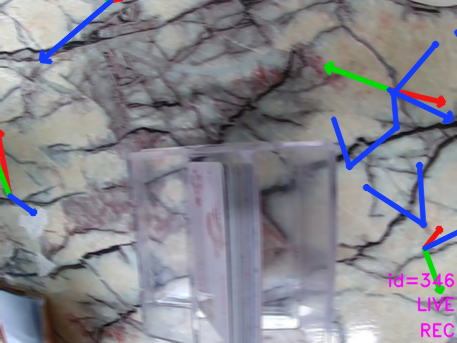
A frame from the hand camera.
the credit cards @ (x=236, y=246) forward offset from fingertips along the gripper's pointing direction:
51mm
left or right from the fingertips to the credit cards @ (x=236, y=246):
Right
